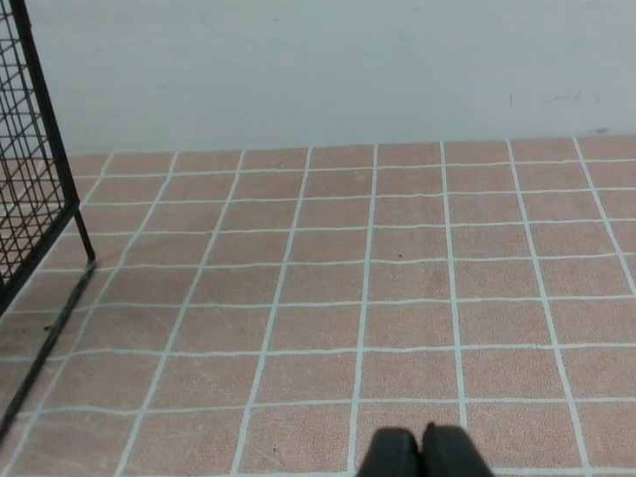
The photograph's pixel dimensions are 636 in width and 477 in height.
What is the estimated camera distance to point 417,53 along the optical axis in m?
0.53

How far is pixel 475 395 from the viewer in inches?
13.35

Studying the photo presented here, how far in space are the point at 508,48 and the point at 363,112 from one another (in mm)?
107

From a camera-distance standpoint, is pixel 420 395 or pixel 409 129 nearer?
pixel 420 395

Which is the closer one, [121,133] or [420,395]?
[420,395]

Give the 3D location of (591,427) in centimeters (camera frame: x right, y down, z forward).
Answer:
(11.4, 7.9, 31.6)

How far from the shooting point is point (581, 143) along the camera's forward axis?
1.765ft

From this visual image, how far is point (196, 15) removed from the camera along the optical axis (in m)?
0.53

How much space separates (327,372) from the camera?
0.36 meters

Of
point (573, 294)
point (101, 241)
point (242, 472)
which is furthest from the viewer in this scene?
point (101, 241)

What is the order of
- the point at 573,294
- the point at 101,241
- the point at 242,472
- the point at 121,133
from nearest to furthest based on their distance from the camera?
the point at 242,472, the point at 573,294, the point at 101,241, the point at 121,133

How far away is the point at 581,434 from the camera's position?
314mm

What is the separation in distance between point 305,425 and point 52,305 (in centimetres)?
17.2

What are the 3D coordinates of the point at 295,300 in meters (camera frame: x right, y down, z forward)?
(-0.012, 0.033, 0.415)

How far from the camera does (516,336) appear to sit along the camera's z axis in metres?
0.37

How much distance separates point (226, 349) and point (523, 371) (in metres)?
0.14

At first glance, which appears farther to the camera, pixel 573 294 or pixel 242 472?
pixel 573 294

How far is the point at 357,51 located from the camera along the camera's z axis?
1.739ft

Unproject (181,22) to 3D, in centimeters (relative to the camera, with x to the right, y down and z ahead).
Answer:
(-8.7, -14.0, 53.1)

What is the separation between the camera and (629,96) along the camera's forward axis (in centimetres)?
52.8

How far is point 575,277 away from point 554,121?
0.17 m

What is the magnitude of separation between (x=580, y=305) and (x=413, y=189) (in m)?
0.15

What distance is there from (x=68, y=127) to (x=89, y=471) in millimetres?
317
